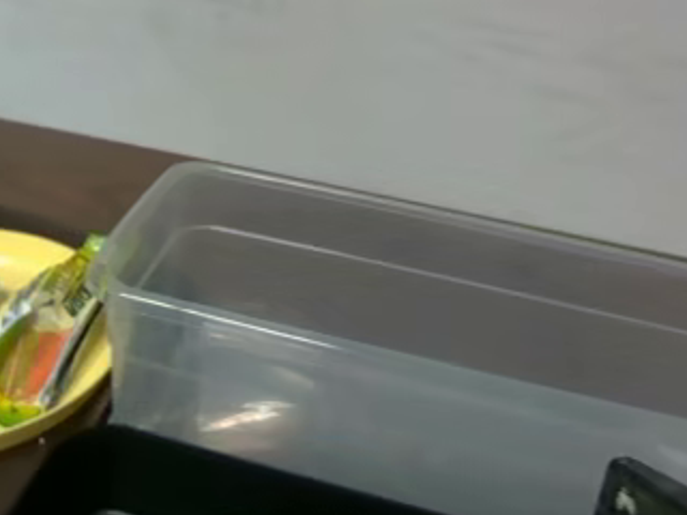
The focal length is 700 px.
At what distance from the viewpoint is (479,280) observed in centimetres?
36.2

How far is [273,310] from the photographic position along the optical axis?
372 mm

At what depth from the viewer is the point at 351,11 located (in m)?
0.553

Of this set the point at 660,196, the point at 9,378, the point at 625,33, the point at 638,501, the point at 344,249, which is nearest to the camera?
the point at 638,501

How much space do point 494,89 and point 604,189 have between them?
4.86 inches

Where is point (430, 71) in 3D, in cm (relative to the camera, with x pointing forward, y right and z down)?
(56.8, 6.6, -14.6)

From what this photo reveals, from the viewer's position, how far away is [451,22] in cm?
55.0

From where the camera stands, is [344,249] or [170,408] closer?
[170,408]

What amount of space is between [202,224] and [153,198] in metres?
0.040

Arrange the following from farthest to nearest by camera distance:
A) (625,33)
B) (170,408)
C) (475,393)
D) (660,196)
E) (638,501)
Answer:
(660,196)
(625,33)
(170,408)
(475,393)
(638,501)

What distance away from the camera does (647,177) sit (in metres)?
0.591

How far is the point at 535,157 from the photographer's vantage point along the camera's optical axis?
1.945 ft

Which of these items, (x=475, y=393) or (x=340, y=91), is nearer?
(x=475, y=393)

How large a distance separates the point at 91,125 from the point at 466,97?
0.330m

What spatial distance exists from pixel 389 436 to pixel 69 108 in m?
0.487

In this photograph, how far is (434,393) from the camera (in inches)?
9.90

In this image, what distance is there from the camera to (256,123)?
0.602 m

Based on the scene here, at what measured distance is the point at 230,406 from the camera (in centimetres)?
26.6

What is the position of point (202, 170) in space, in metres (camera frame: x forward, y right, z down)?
(0.336, -0.069, -0.043)

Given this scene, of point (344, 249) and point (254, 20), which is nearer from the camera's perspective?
point (344, 249)

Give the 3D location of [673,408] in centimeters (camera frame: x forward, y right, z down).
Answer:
(38.1, 16.5, 7.7)

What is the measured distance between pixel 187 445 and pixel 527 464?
125 millimetres

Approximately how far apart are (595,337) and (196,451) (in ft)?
0.700
